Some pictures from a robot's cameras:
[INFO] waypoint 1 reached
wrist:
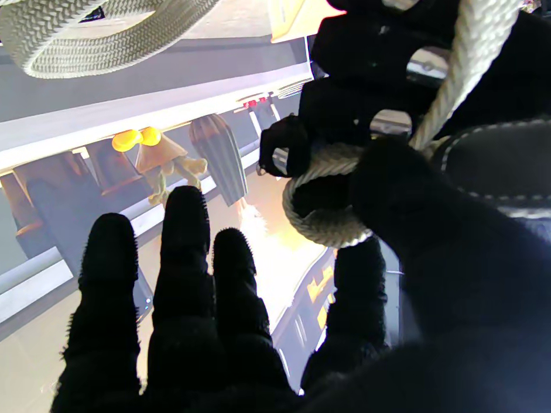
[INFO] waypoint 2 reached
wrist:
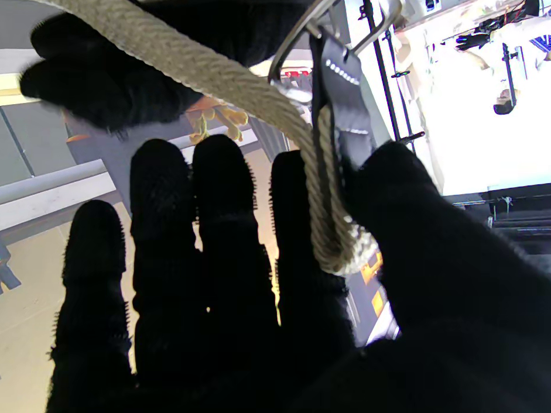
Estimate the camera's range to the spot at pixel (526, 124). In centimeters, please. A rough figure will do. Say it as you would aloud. Three hundred forty-five centimetres
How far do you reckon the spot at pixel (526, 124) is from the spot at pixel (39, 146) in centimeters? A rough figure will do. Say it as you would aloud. Four hundred twenty centimetres
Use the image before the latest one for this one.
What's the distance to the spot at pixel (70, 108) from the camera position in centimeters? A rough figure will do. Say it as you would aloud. Forty centimetres
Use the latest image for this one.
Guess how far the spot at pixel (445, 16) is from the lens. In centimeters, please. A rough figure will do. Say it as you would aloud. Two hundred fifty-eight centimetres
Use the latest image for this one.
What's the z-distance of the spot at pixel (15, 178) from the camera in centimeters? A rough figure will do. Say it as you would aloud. Thirty-two centimetres
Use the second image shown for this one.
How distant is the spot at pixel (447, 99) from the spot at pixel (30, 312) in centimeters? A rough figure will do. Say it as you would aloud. Three hundred eighty-nine centimetres
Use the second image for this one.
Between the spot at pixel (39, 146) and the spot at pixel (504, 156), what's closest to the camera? The spot at pixel (39, 146)
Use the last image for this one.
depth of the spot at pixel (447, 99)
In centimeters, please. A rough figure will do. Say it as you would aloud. Three hundred forty-four centimetres
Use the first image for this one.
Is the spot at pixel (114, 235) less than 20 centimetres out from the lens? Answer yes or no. Yes
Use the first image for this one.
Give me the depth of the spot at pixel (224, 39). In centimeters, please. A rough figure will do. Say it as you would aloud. Seventy-three centimetres
